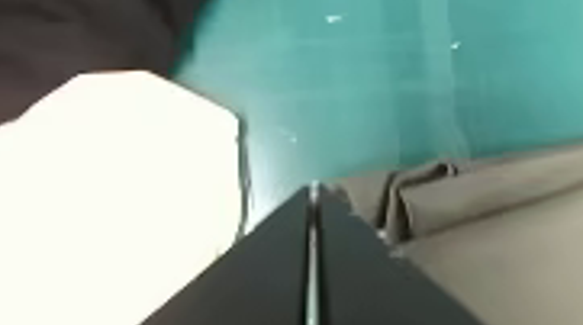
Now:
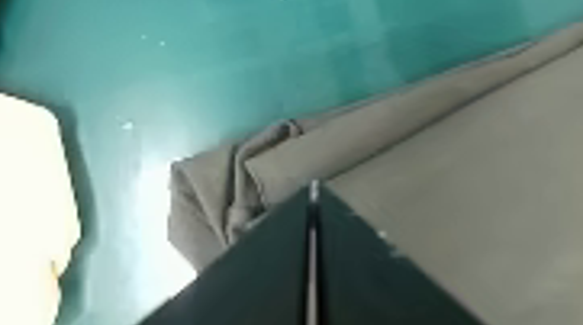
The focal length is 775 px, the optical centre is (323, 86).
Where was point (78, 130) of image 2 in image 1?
[248, 135]
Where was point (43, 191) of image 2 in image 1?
[215, 186]
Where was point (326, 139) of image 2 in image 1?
[477, 184]
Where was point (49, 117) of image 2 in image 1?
[229, 121]
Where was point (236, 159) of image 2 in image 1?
[392, 187]
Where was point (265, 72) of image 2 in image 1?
[428, 113]
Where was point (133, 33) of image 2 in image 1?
[313, 58]
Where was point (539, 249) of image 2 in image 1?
out of view
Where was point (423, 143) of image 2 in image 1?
[568, 203]
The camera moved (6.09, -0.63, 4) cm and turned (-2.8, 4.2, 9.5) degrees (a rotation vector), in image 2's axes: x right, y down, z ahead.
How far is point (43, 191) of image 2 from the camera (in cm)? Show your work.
Match in image 1: (215, 186)
Lens distortion: small
With the camera's turn undone = (215, 186) rotated by (2.8, -4.2, -9.5) degrees = (173, 170)
Disparity in x = 173 - 43 = 130 px
Pixels from centre = 173 - 323 = -150 px
Depth = (focal length · move right - pixels from centre · move ahead) / disparity = (775 · 6.09 - (-150) · 4) / 130 = (4719.75 - (-600)) / 130 = 5319.75 / 130 = 40.9 cm
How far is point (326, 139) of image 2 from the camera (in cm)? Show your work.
Match in image 1: (477, 184)
Lens distortion: small
With the camera's turn undone = (477, 184) rotated by (2.8, -4.2, -9.5) degrees = (429, 123)
Disparity in x = 429 - 326 = 103 px
Pixels from centre = 429 - 323 = 106 px
Depth = (focal length · move right - pixels from centre · move ahead) / disparity = (775 · 6.09 - 106 · 4) / 103 = (4719.75 - 424) / 103 = 4295.75 / 103 = 41.7 cm
